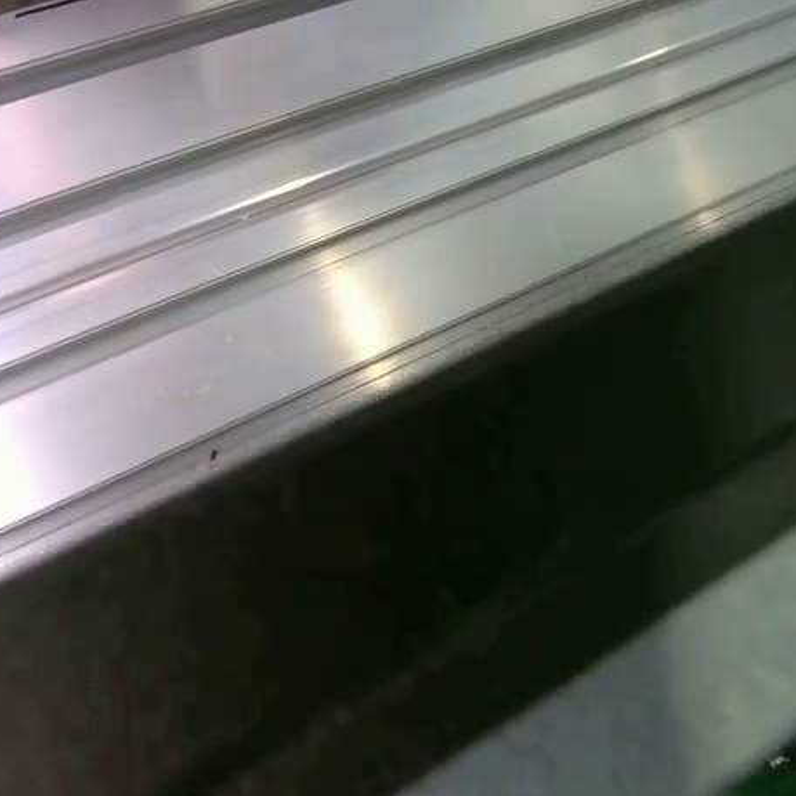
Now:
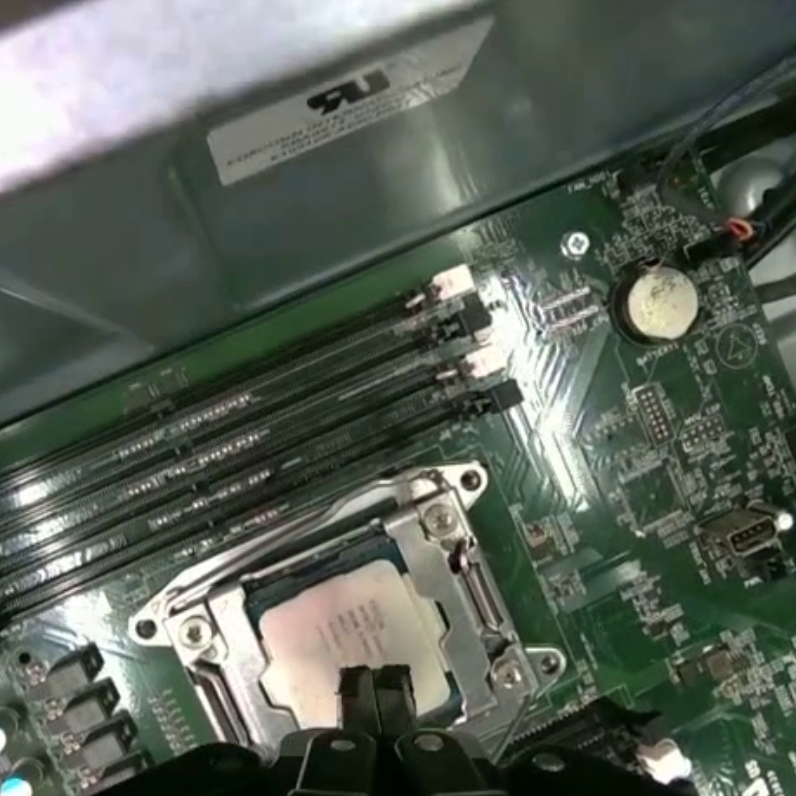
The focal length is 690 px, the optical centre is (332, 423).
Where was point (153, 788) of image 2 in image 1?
on the gripper
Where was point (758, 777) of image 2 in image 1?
out of view
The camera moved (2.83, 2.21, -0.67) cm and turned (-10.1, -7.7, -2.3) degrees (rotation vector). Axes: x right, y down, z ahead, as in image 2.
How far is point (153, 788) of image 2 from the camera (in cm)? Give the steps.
Same point in image 1: it moves with the camera, so can't triangulate
Depth by eye ≈ 9.0 cm
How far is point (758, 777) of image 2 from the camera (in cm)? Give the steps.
Same point in image 1: out of view, so can't triangulate
Depth by eye ≈ 19.7 cm
